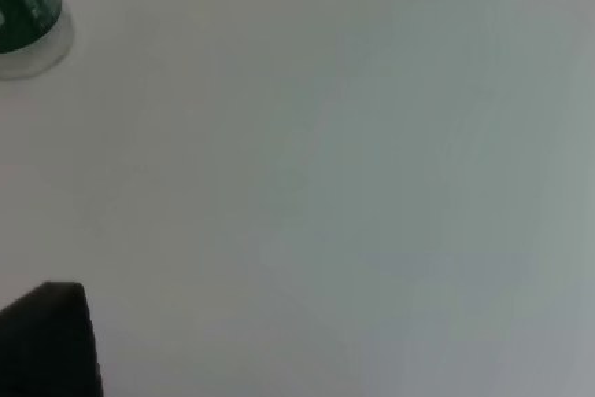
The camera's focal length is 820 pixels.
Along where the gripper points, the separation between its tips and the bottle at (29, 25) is 260mm.
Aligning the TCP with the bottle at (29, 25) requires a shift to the left.
